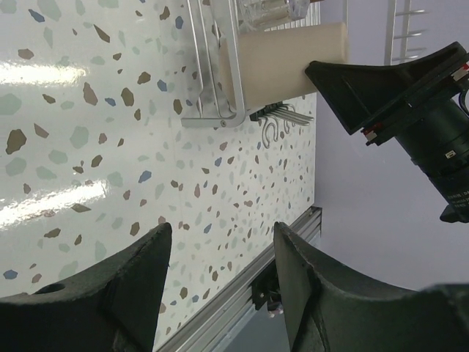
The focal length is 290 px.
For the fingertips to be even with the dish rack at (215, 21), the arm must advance 34.3 cm.
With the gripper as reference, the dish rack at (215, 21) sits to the left.
